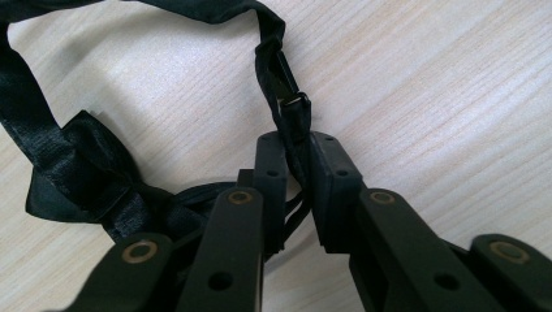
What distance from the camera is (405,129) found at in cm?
11.3

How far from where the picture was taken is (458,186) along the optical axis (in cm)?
11.3

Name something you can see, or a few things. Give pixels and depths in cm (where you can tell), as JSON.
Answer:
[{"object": "black bow tie", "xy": [78, 173]}, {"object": "small metal clasp", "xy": [290, 98], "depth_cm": 9.6}]

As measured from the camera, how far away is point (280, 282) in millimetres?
125

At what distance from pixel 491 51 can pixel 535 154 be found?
44 mm

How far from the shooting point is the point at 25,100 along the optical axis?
0.304 feet

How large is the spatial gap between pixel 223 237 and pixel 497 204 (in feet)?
0.37

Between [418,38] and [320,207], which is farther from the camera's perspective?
[418,38]

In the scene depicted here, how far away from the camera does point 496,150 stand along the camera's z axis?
110 millimetres

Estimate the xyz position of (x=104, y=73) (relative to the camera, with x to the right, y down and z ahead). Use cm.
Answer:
(-7.4, -3.6, 12.2)

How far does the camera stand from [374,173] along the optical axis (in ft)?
0.38

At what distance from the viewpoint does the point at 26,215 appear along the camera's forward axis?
0.13m

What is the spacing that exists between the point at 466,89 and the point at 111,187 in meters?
0.14

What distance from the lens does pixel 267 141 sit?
0.317 ft

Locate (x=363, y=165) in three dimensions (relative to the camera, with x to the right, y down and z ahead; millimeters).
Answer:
(36, 4, 116)

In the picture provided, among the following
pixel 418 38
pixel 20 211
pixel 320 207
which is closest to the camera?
pixel 320 207

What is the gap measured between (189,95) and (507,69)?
0.12 m

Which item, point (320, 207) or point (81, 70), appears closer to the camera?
point (320, 207)
